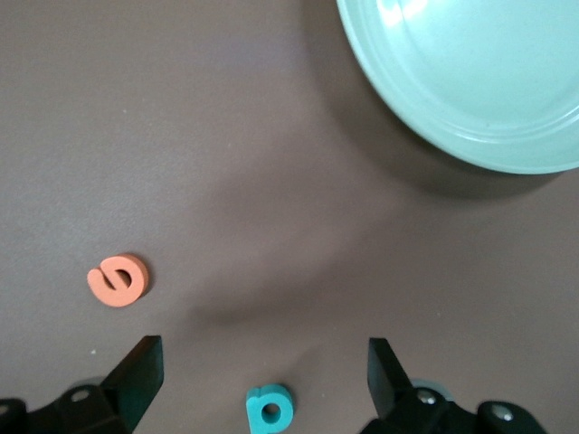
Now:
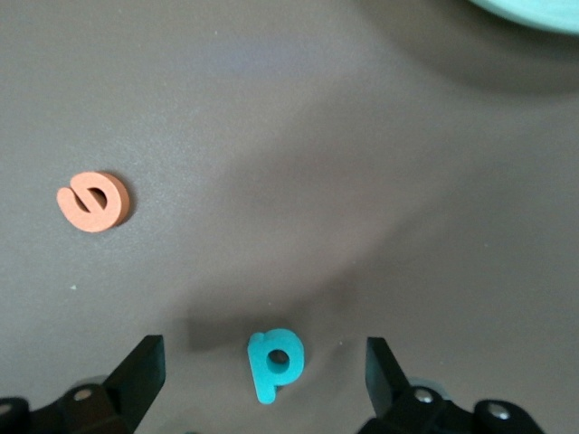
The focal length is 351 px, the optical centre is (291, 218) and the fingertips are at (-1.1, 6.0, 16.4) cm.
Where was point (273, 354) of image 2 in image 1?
[267, 407]
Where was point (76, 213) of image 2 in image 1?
[104, 291]
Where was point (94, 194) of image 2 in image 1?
[120, 275]
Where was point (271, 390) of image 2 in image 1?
out of view
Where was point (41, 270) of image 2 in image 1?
[66, 339]
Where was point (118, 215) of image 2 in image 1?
[141, 291]
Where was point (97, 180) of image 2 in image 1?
[123, 263]
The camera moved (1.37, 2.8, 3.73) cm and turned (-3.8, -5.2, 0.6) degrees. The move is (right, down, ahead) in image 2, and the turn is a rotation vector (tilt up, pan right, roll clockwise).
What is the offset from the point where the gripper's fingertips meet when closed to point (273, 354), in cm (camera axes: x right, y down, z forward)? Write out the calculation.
Same point in image 1: (267, 407)
Lens distortion: small
With the camera's turn undone = (267, 407) rotated by (3.8, 5.2, -0.6) degrees = (301, 378)
Disparity in x = 301 - 273 = 28 px
Pixels from centre = 301 - 291 = 10 px
Depth = (focal length * move right - pixels from centre * move ahead) / disparity = (351 * 1.37 - 10 * 3.73) / 28 = (480.87 - 37.3) / 28 = 443.57 / 28 = 15.8 cm
Right of the camera = (x - centre x) * depth / focal length = (273 - 291) * 15.8 / 351 = -0.8 cm
Down from the camera = (y - centre y) * depth / focal length = (354 - 218) * 15.8 / 351 = 6.1 cm
From the fingertips = (right, down, depth) - fingertips = (-0.8, 6.1, 15.8) - (-1.1, 6.0, 16.4) = (0.3, 0.1, -0.6) cm
Between the fingers? yes
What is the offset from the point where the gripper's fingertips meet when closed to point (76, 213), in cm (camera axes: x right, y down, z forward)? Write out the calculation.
Same point in image 1: (104, 291)
Lens distortion: small
With the camera's turn undone = (104, 291) rotated by (3.8, 5.2, -0.6) degrees = (146, 266)
Disparity in x = 146 - 76 = 70 px
Pixels from centre = 146 - 291 = -145 px
Depth = (focal length * move right - pixels from centre * move ahead) / disparity = (351 * 1.37 - (-145) * 3.73) / 70 = (480.87 - (-540.85)) / 70 = 1021.72 / 70 = 14.6 cm
Right of the camera ~ -9.1 cm
Down from the camera ~ -0.2 cm
From the fingertips = (right, down, depth) - fingertips = (-9.1, -0.2, 14.6) - (-1.1, 6.0, 16.4) = (-8.0, -6.2, -1.8) cm
Between the fingers? no
